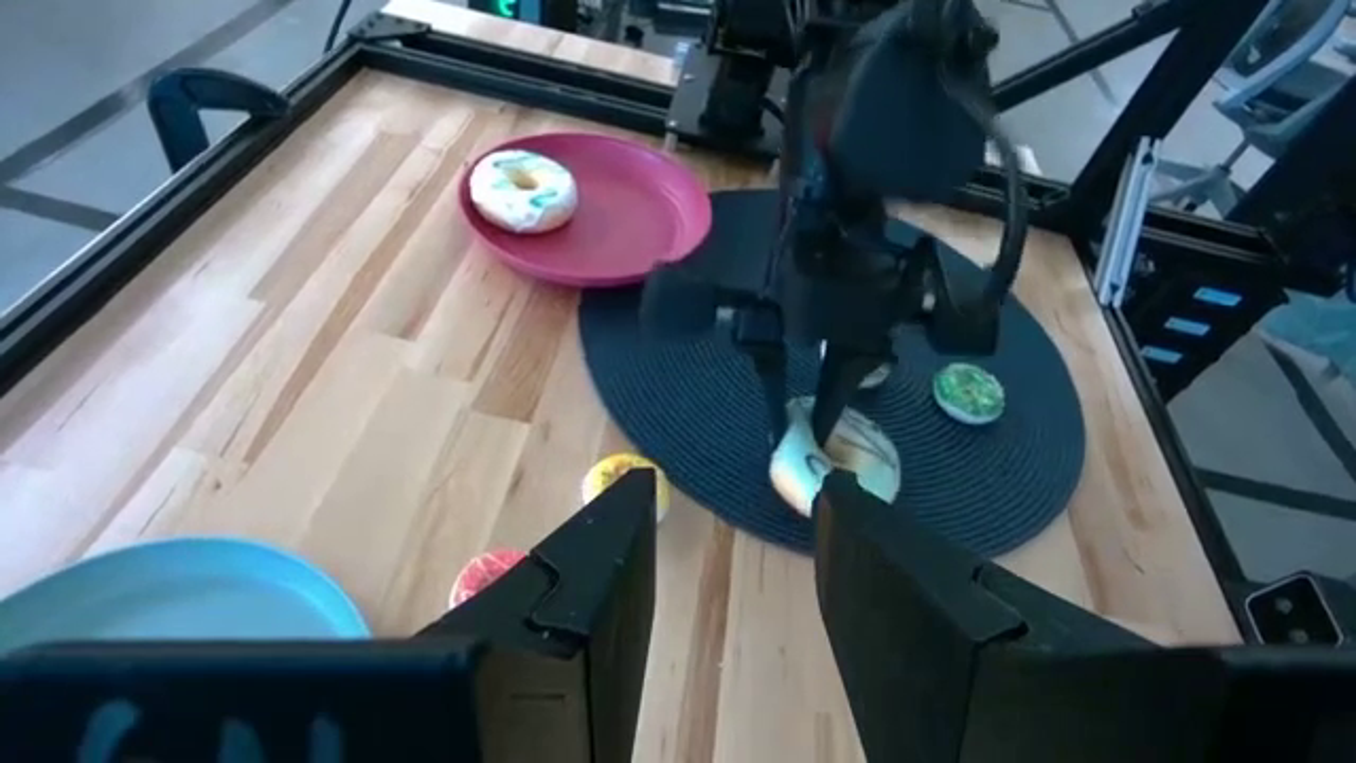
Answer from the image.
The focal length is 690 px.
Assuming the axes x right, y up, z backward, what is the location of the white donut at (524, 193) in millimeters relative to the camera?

-120, 147, -517

